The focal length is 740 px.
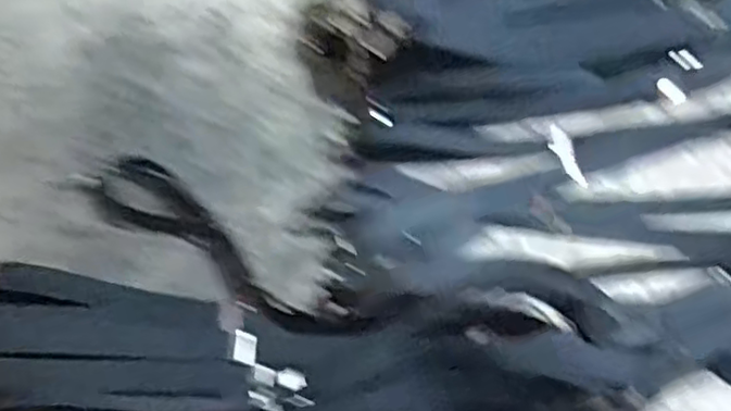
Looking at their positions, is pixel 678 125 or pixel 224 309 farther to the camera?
pixel 678 125

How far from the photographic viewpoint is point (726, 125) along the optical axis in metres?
0.757

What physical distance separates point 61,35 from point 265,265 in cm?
36.1

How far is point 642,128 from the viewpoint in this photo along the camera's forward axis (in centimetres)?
76.4

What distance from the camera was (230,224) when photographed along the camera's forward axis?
70.5 cm

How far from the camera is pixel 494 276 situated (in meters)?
0.613

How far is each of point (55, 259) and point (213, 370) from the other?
0.611 feet

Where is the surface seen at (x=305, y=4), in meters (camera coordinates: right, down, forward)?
(-0.063, -0.216, 0.848)

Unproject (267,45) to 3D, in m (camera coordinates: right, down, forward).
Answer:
(-0.101, -0.166, 0.818)

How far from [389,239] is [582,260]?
0.184 m

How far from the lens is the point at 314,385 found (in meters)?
0.605

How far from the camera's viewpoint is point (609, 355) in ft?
1.857

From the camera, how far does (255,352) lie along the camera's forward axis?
0.618 m

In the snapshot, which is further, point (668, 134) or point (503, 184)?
point (668, 134)

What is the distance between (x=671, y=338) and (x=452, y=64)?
0.334 m

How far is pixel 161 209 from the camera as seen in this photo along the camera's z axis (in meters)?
0.710

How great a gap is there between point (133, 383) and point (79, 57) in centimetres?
38.3

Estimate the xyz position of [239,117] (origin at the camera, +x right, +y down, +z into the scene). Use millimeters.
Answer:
(-125, -84, 768)

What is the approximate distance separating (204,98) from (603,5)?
16.28 inches

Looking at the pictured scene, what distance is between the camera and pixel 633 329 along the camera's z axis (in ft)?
1.889
